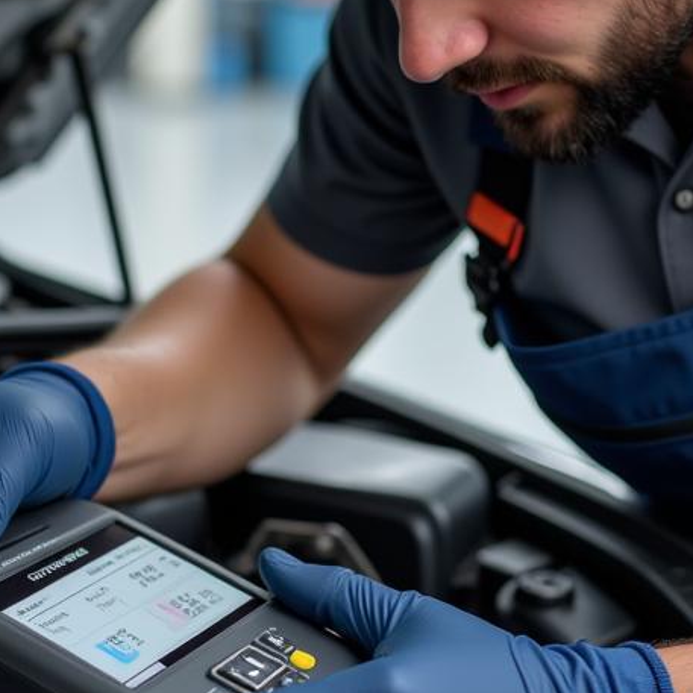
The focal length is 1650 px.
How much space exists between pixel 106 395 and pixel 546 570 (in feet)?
1.12

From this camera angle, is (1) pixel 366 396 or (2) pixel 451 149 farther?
(1) pixel 366 396

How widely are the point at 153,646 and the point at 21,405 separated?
288 millimetres

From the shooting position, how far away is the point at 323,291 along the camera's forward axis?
138 centimetres

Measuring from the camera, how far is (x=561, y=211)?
1182 mm

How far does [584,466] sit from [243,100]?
773 centimetres

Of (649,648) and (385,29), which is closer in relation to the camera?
(649,648)

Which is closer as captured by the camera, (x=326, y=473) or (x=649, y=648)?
(x=649, y=648)

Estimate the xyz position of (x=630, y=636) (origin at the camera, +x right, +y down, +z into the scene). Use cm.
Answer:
(20, 20, 117)

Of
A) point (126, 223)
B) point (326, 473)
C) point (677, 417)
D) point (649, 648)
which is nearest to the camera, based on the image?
point (649, 648)

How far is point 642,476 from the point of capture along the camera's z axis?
1.20m

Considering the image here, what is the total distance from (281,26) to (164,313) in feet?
27.5

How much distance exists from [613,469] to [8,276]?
70 cm

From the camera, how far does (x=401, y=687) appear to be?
2.64 ft

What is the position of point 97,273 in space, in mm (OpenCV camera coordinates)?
(-708, -209, 4736)

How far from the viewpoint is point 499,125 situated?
1107 mm

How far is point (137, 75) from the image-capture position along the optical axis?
9.26 m

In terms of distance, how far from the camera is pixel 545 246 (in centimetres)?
118

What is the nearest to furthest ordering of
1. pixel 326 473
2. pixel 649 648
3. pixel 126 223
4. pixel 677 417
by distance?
pixel 649 648 < pixel 677 417 < pixel 326 473 < pixel 126 223

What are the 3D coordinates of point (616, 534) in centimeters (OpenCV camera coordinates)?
(20, 14, 125)

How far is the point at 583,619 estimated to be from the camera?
1.14 m

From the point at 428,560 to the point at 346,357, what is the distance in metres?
0.25

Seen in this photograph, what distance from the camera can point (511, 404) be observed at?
3876mm
